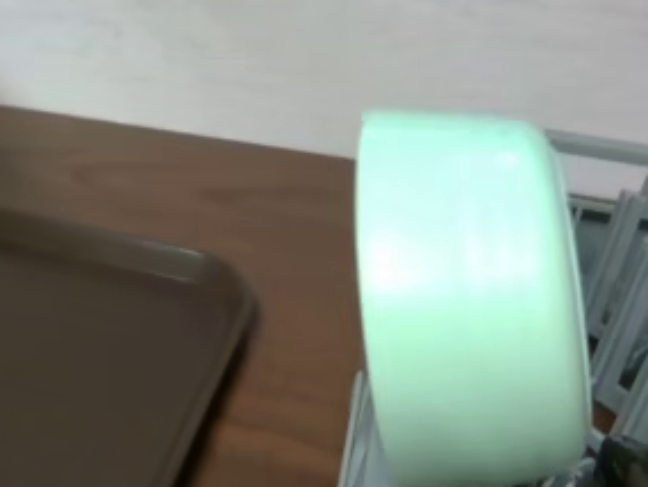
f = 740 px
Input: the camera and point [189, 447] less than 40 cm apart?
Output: Yep.
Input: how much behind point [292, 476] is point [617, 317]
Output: Roughly 7 cm farther from the camera.
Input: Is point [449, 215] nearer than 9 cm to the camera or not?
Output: Nope.
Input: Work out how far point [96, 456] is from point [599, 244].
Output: Just about 31 cm.
